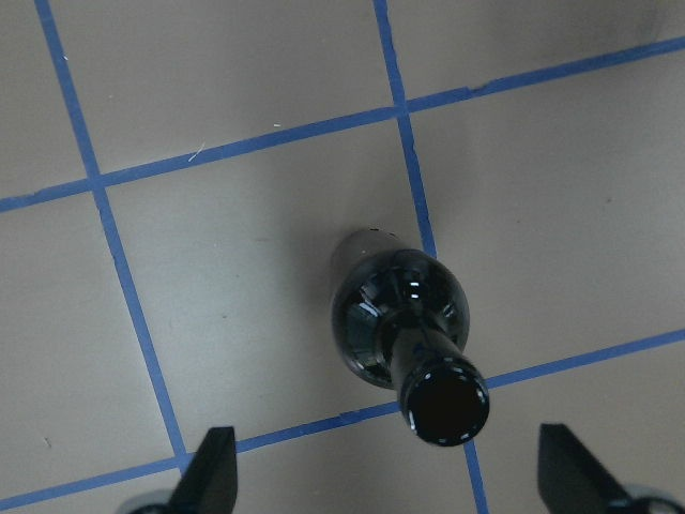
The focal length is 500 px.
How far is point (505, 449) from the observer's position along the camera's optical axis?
1.435 feet

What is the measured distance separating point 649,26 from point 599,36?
0.040 metres

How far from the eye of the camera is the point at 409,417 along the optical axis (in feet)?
0.531

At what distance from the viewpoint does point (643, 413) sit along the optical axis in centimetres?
43.9

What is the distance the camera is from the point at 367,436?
1.403ft

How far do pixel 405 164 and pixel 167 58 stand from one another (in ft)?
0.644

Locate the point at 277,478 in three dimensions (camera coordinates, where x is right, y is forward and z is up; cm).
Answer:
(-6.0, 42.9, -19.3)

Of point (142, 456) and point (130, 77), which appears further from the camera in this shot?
point (142, 456)

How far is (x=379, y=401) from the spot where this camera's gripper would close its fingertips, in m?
0.271

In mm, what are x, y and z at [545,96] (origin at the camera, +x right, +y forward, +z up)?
(156, 390, 125)

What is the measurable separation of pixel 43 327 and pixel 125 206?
0.396ft

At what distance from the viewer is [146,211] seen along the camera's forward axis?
1.269 ft

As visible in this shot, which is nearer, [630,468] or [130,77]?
[130,77]

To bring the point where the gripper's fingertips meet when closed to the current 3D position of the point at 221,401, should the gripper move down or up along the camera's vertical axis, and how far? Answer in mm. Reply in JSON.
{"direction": "down", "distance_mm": 63}

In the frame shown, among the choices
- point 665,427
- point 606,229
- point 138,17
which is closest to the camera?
point 138,17

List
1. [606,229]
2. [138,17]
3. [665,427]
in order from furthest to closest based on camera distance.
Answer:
[665,427] > [606,229] > [138,17]

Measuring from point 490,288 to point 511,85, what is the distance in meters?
0.163

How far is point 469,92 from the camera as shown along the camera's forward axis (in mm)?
386

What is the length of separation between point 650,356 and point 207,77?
43.5 centimetres

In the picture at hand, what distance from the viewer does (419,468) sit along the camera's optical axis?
1.429 feet

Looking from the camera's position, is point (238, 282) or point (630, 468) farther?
point (630, 468)

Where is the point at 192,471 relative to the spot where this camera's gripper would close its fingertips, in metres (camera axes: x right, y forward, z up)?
(-0.049, -0.041, 0.007)

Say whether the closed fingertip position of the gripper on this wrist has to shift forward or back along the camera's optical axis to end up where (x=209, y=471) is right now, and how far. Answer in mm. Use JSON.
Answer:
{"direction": "back", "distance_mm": 41}

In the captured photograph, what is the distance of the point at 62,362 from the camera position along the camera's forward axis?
15.84 inches

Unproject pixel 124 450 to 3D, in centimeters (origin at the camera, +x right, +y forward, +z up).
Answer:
(-18.8, 41.7, -16.4)

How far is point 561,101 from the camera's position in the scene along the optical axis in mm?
391

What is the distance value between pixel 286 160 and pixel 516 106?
186mm
